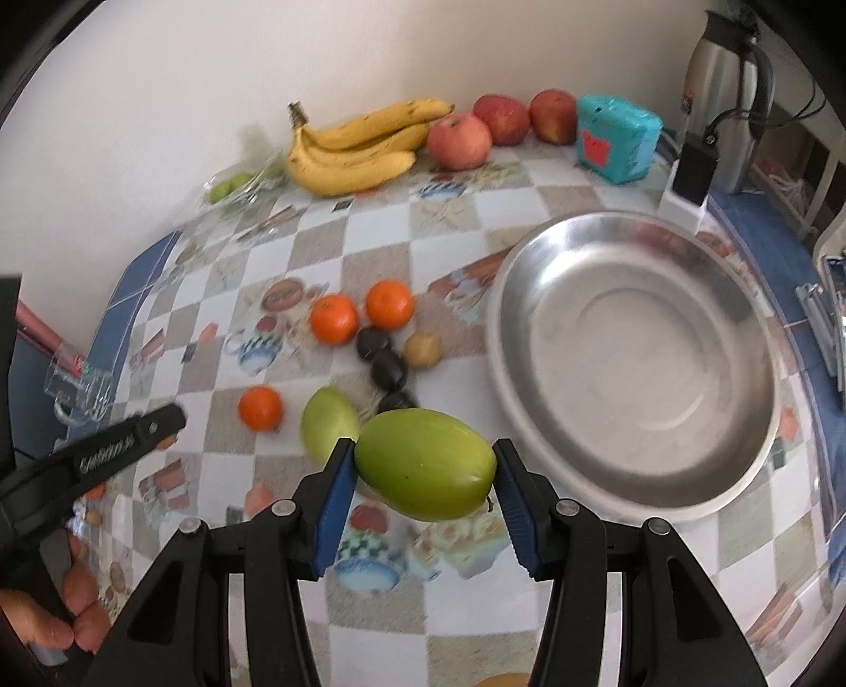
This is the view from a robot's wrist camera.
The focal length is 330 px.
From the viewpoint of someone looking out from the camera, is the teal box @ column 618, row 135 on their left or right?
Right
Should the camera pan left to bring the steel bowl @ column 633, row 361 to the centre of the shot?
No
